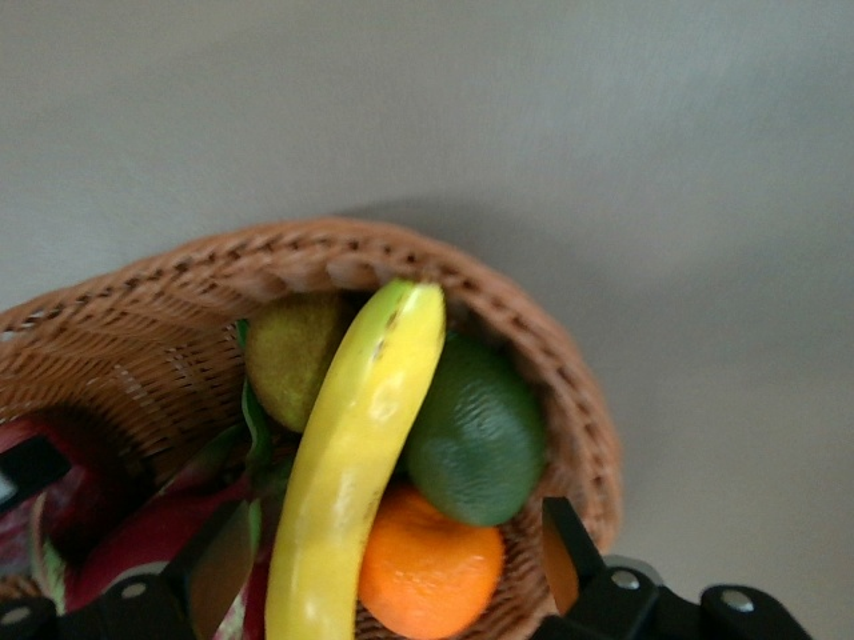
### Which of the banana at [355, 455] and the orange at [434, 575] is the closer one to the gripper's fingertips?
The banana.

### Keeping the dark green fruit at [474, 427] fixed, does the gripper need to slide rightward to come in line with it? Reply YES or NO.
YES.

### Assuming the orange at [434, 575] stays put, should the dark green fruit at [474, 427] be carried down or up in the picture to reach it?
Down.

